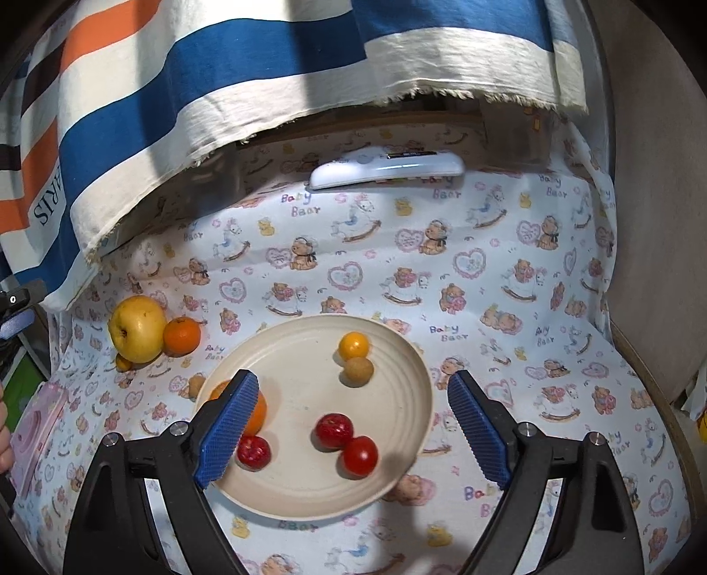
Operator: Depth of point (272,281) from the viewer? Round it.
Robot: Roughly 28 centimeters from the viewpoint.
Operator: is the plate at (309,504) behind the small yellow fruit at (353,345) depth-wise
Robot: no
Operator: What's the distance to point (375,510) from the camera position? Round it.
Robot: It's roughly 13 centimeters from the lens.
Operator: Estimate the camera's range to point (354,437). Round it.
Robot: Maybe 18 centimeters.
